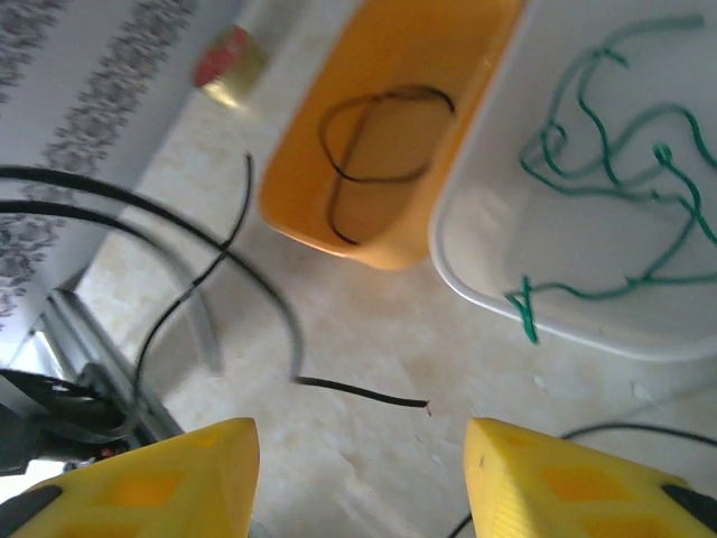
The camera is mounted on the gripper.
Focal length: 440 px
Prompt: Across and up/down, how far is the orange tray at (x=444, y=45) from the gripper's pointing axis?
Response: 7.8 cm to the right, 8.6 cm up

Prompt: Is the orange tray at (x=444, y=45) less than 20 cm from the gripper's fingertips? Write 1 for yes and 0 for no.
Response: 0

